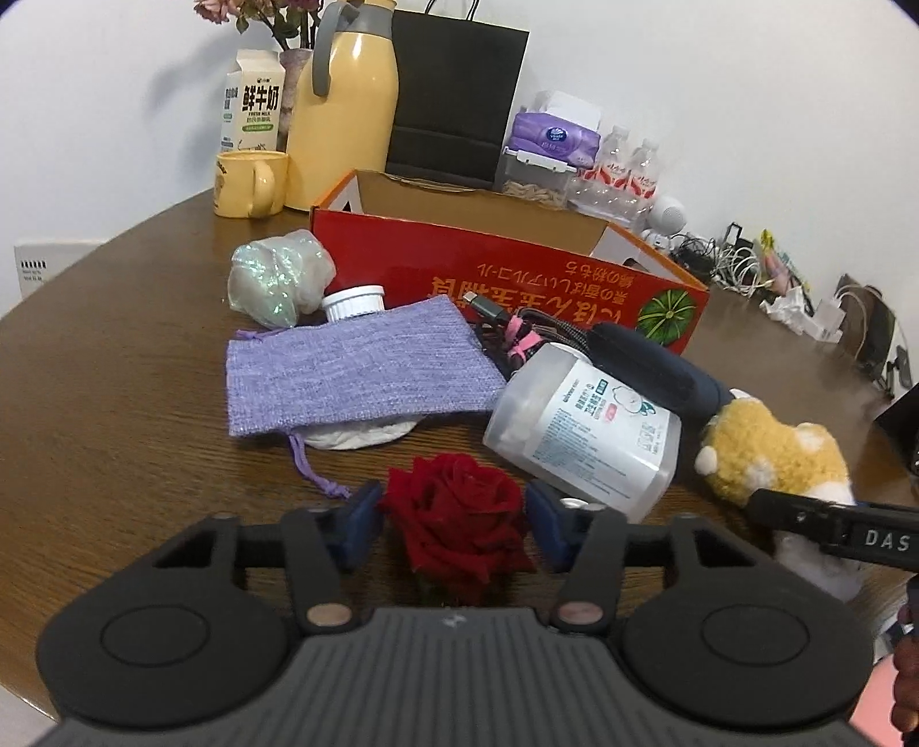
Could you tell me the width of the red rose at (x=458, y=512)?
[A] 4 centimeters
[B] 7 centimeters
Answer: A
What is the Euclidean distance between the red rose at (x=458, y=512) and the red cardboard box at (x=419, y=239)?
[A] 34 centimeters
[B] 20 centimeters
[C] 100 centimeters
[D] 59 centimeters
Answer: B
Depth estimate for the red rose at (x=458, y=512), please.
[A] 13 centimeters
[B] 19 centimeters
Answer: A
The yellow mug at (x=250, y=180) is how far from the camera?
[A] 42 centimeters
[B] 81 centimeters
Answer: A
